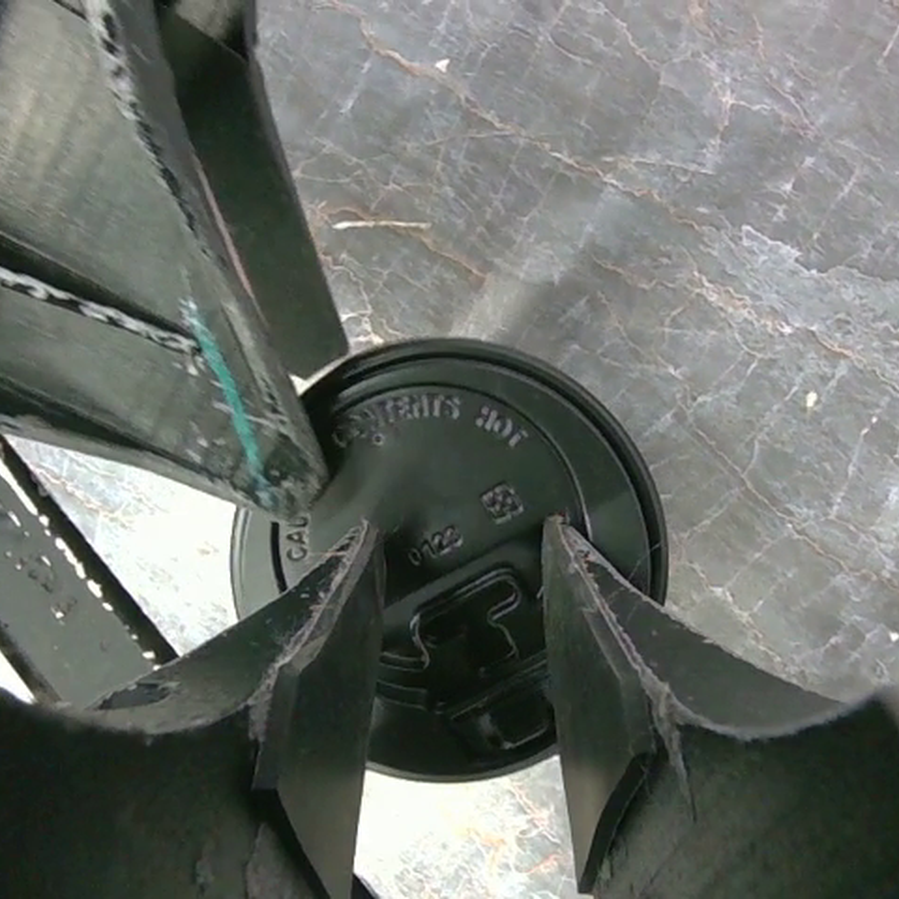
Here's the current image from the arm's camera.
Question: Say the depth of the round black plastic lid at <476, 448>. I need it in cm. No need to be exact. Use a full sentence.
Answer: The camera's distance to the round black plastic lid at <476, 448> comes out to 17cm.

